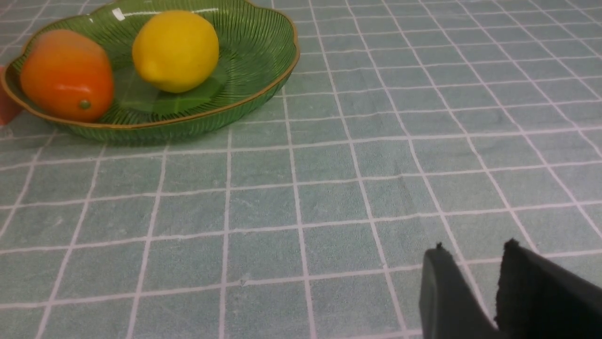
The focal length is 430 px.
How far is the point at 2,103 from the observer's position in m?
0.359

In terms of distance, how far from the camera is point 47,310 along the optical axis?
0.237 meters

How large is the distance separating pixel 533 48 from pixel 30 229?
1.618 ft

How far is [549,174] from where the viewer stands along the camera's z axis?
0.316 meters

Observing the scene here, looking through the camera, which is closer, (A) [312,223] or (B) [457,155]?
(A) [312,223]

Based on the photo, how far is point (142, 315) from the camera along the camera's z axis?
0.770 ft

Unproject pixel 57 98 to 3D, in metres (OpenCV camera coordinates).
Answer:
(-0.189, -0.059, 0.320)

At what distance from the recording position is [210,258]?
0.262 meters

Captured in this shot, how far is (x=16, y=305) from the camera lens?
9.41 inches

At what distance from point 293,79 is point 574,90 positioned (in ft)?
0.867

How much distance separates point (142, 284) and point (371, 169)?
0.175m

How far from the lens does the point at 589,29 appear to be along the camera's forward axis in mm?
495

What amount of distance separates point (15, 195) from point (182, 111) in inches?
5.55

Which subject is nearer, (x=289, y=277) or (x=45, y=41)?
(x=289, y=277)

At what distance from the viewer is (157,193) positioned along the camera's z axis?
30.4cm

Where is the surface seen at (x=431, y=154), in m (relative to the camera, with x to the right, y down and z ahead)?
(0.095, -0.018, 0.335)

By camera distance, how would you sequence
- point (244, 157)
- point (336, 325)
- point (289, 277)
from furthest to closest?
point (244, 157), point (289, 277), point (336, 325)

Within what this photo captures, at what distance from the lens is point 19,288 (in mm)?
247

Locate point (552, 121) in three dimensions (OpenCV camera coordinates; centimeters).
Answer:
(20.7, -4.7, 36.5)

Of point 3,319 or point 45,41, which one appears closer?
point 3,319

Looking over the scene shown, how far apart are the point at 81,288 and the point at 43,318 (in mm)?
23

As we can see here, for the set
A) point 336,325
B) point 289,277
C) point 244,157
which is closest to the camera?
point 336,325

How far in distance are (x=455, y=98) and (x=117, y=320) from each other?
324 mm
